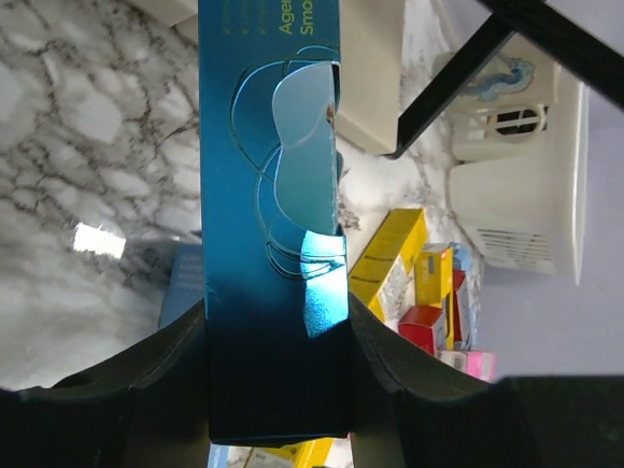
distance camera to pixel (621, 251) (cm): 80
pixel (269, 136) camera distance (cm): 11
pixel (32, 246) distance to camera (cm): 16
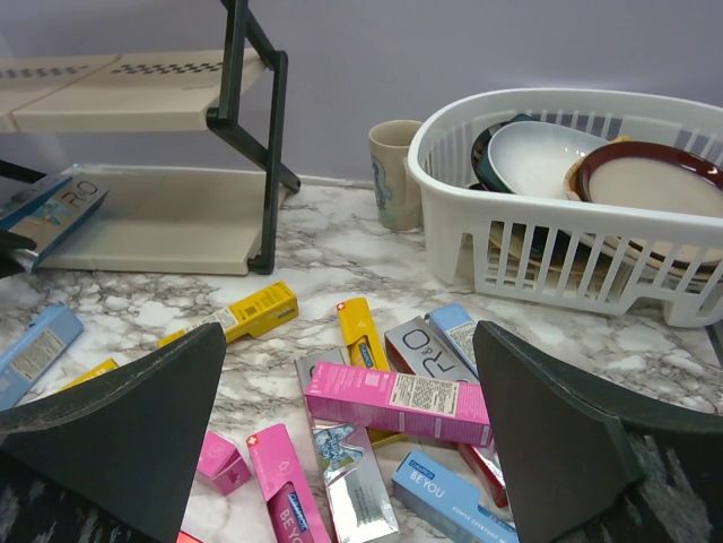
distance camera to pixel (689, 432) (cm): 5
pixel (211, 315) camera distance (cm): 51
pixel (301, 74) distance to camera (cm): 71
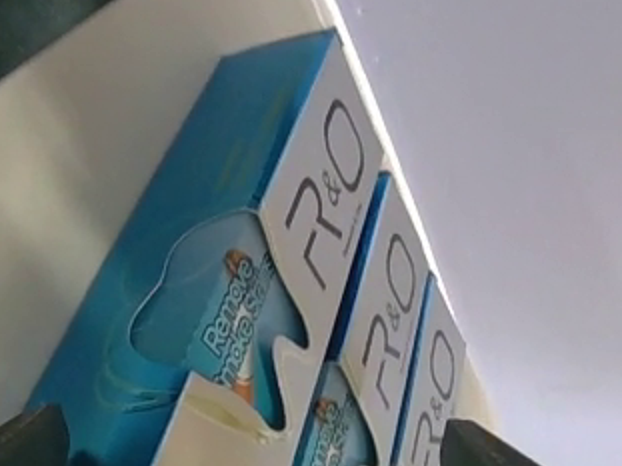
distance camera to pixel (201, 237) (cm): 19
pixel (23, 105) camera distance (cm): 18
pixel (489, 79) distance to camera (cm): 42
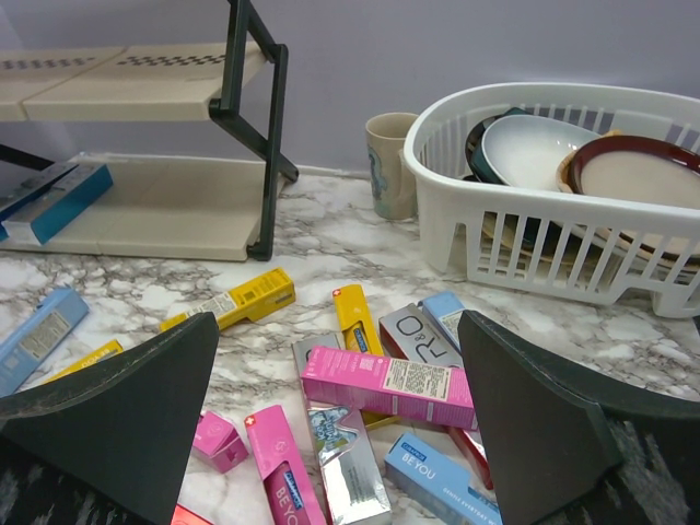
distance camera to pixel (179, 139) (cm): 86
pixel (328, 105) camera distance (cm): 74
pixel (216, 458) distance to camera (cm): 37
